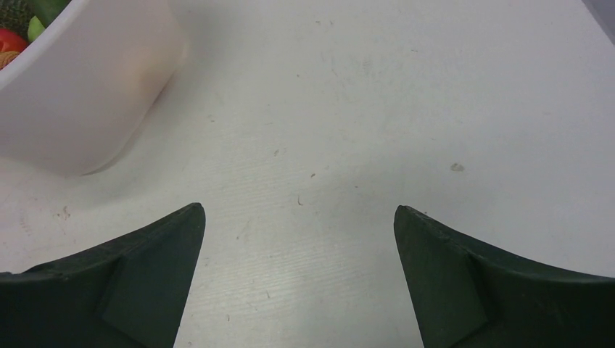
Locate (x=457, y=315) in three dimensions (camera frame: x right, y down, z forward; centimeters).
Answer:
(4.4, 4.1, 9.1)

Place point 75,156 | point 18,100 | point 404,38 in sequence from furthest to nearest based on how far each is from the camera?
point 404,38 > point 75,156 > point 18,100

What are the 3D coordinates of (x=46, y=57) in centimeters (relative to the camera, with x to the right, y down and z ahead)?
(-18.8, -8.4, 22.6)

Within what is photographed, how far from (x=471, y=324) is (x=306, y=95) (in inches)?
11.34

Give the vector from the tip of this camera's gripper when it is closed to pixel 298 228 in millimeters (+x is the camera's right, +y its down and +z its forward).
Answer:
(-3, 31, 136)

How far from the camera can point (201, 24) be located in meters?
0.409

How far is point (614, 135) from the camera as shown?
271 millimetres

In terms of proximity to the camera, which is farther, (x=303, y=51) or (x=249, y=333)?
(x=303, y=51)

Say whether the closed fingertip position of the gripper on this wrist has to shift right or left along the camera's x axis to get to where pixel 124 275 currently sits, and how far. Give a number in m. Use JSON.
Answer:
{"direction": "left", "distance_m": 0.045}

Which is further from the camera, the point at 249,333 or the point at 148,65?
the point at 148,65

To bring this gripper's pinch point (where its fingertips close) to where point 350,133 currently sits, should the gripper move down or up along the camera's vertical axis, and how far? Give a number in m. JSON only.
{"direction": "up", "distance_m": 0.058}

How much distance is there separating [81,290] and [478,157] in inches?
11.84

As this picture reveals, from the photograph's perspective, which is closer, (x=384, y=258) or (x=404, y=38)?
(x=384, y=258)

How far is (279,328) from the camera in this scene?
25.6 cm

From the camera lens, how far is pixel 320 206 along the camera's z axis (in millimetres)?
290

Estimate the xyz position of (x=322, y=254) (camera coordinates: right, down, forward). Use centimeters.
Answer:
(1.5, 7.1, 27.3)

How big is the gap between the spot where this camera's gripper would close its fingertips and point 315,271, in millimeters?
137

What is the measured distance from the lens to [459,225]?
0.865 ft

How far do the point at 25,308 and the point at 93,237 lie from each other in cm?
31.4

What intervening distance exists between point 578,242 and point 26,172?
556mm

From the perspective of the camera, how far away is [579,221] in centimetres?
25.0

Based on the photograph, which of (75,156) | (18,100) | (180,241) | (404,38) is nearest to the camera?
(180,241)

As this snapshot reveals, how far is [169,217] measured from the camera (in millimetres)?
123

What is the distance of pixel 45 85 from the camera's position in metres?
0.235

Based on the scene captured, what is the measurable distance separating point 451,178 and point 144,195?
30.1 centimetres

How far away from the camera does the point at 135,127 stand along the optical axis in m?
0.348

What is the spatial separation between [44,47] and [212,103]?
157mm
